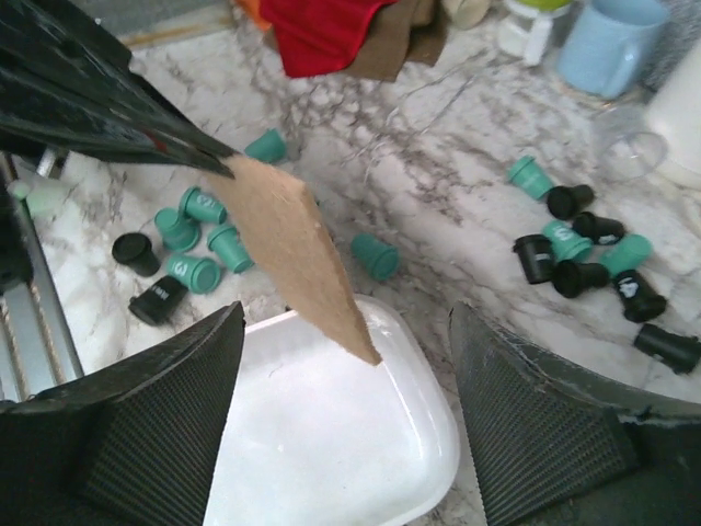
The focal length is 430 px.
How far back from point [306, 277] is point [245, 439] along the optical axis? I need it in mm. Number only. 103
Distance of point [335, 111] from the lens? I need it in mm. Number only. 542
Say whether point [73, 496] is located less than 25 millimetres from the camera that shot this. No
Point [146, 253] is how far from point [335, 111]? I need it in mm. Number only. 289
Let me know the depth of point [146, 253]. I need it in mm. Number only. 399
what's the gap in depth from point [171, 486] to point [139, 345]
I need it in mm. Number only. 299
